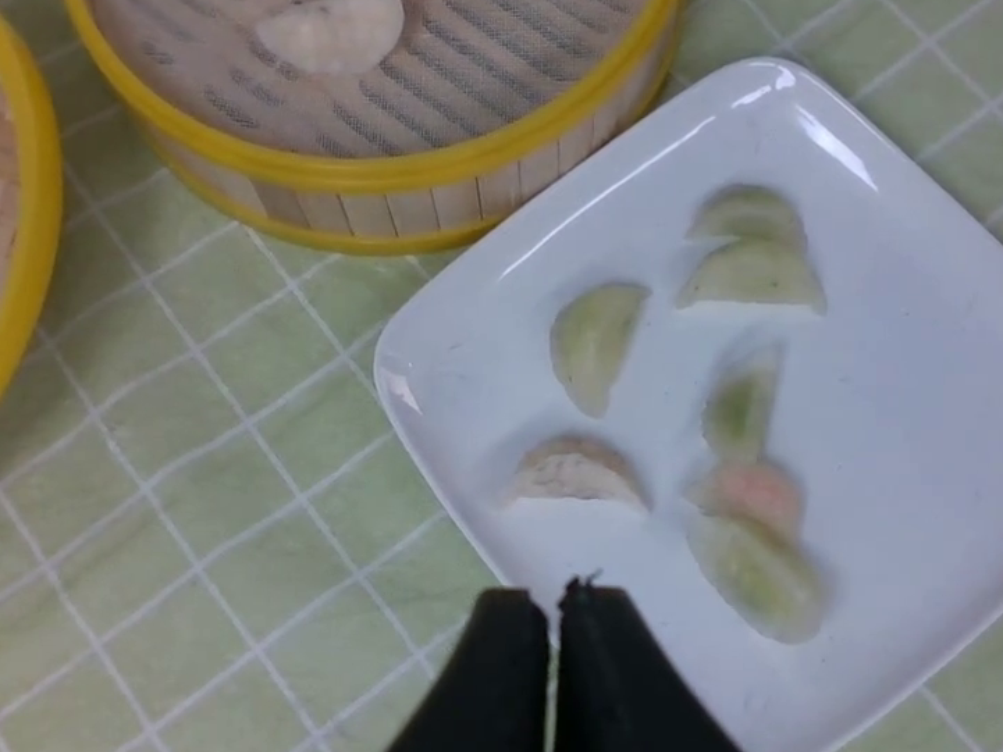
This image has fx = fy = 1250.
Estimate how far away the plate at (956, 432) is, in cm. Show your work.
Actual size ≈ 23.5 cm
Edges: (542, 194), (971, 637)
Apparent size = √((971 - 542)² + (637 - 194)²) = 617 px
Distance = focal length × actual size / apparent size = 1250 × 23.5 / 617 = 47.6 cm
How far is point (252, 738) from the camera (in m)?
0.464
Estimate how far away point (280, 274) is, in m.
0.523
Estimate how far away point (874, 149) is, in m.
0.516
